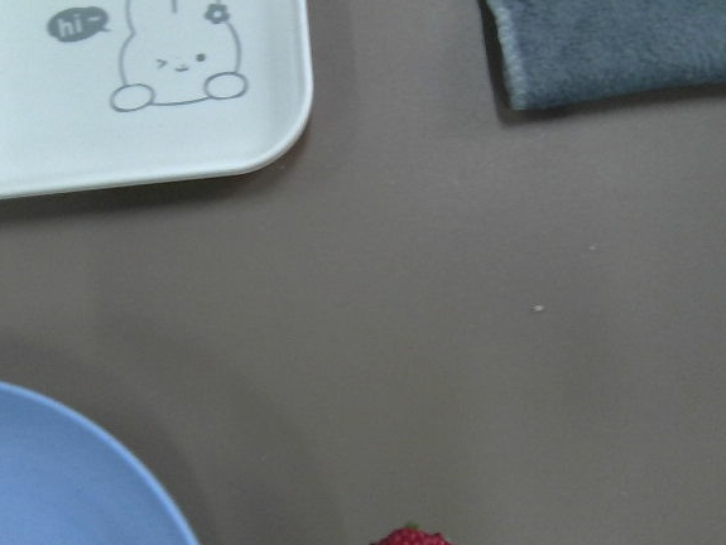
Operator: Estimate depth: the spot at pixel (672, 29). [inches] Return JSON.
Robot: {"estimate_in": 8.7}
Operator: How far away from the viewer does the spot at pixel (210, 270) sit? [inches] Return JSON.
Robot: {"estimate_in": 9.4}
Operator: What distance is the spot at pixel (231, 129) from the camera at? [inches] Return JSON.
Robot: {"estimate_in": 9.6}
Operator: How far does the camera sit from the spot at pixel (222, 82)? [inches] Return JSON.
Robot: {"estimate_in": 9.7}
Operator: If you stretched a string from the spot at pixel (210, 270) straight to the spot at pixel (231, 129), how long would it be? [inches] Return JSON.
Robot: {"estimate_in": 2.3}
Operator: How much distance separates the camera from the spot at pixel (85, 529)? [inches] Return JSON.
Robot: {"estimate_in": 8.7}
